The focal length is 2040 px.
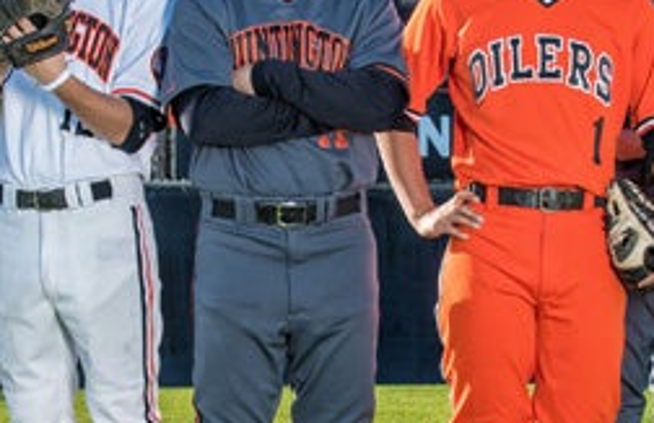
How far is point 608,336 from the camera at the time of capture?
200 inches

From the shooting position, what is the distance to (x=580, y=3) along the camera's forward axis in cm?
517

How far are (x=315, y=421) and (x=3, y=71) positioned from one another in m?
1.14

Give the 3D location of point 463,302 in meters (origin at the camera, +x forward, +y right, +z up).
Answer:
(5.02, 0.33, -0.22)

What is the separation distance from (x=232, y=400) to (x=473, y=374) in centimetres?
60

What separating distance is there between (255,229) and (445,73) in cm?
69

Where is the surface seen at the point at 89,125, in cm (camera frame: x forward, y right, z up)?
(496, -58, 21)

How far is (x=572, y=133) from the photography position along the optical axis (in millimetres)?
5057

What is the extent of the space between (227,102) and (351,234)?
0.45 m

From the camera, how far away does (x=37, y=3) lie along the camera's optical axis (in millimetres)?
4685

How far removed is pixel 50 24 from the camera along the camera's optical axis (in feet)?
15.6

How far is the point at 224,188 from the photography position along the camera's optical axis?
4975mm

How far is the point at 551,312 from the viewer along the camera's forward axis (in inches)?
198

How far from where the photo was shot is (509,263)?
4.99 meters

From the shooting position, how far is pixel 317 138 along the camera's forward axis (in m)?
4.98

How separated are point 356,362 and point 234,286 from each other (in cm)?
35

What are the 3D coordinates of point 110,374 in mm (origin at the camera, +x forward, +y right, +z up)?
(5009, -534, -403)

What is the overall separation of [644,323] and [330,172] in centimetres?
106
